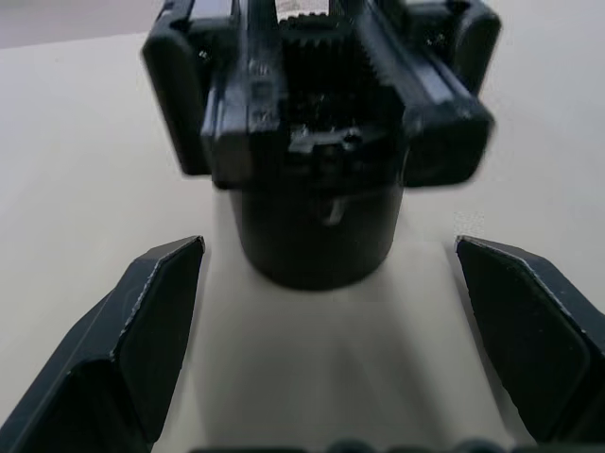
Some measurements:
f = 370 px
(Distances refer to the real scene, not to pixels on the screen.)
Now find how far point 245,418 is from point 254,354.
15 millimetres
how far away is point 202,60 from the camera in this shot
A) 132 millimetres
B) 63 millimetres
B
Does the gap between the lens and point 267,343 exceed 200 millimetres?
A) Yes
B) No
B
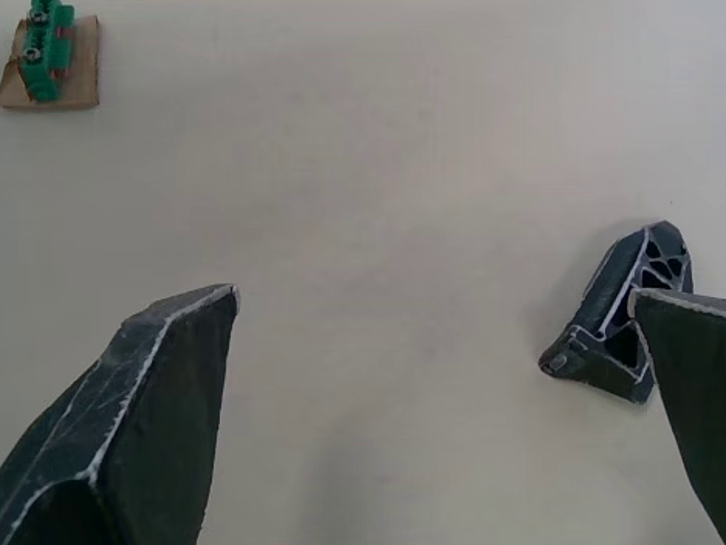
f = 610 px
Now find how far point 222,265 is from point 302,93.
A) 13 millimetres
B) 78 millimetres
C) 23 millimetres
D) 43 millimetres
B
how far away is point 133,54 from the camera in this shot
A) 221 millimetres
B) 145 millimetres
A
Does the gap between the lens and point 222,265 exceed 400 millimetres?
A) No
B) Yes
A
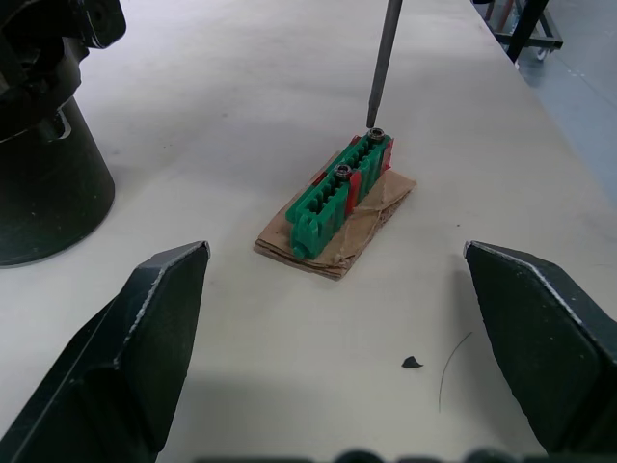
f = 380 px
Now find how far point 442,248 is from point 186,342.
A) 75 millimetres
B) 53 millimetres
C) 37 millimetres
A
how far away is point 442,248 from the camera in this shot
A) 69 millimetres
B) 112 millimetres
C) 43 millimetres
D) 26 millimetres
B
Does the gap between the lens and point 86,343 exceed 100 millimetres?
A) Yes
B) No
B
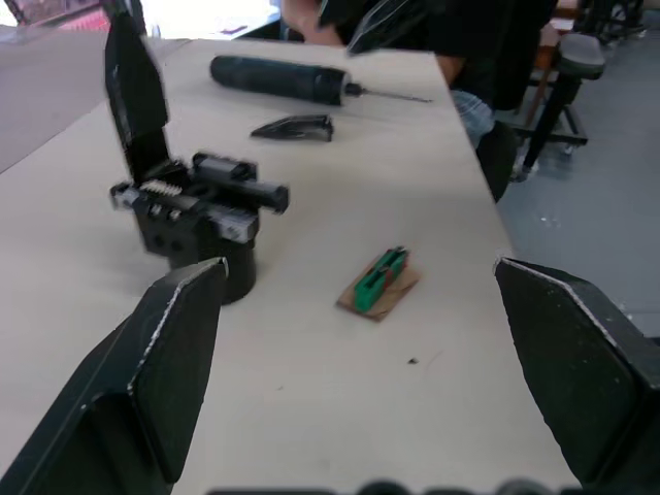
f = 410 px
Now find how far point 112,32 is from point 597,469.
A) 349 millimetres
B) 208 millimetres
B
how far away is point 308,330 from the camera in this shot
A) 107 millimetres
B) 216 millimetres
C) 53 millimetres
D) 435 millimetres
B
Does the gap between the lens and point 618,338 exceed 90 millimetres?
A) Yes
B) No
B
